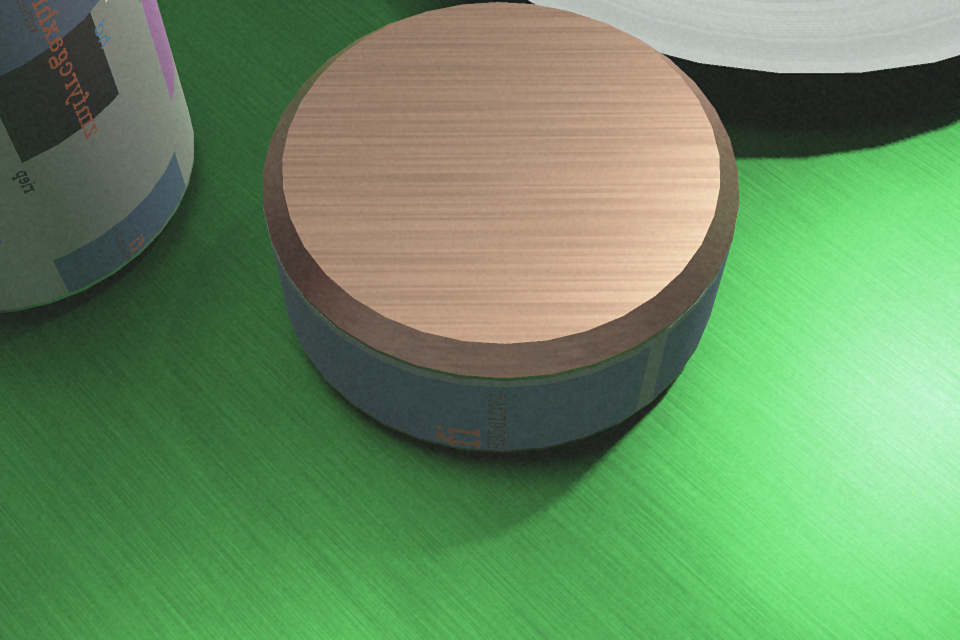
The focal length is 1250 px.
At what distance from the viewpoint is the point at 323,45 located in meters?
0.283

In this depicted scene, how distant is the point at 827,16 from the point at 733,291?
7.0 centimetres

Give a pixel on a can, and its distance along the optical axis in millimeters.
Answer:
(500, 223), 213 millimeters

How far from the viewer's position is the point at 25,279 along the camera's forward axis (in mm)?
233

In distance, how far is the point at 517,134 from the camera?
0.223 metres

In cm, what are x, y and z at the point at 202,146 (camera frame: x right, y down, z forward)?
(-5.9, -3.7, 26.7)

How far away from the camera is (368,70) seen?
0.231m

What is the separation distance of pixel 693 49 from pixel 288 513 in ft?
0.408

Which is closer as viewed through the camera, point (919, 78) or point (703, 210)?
point (703, 210)

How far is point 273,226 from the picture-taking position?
216mm

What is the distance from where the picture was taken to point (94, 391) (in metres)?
0.235

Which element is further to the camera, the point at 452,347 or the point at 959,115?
the point at 959,115

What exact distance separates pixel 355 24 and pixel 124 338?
0.093m

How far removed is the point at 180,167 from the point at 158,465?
0.202 feet

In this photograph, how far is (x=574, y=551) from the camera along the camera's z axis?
0.716ft

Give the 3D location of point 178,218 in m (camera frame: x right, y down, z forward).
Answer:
(-0.062, -0.021, 0.257)

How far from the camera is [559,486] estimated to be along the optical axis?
0.225m

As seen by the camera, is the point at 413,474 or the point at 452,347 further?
the point at 413,474
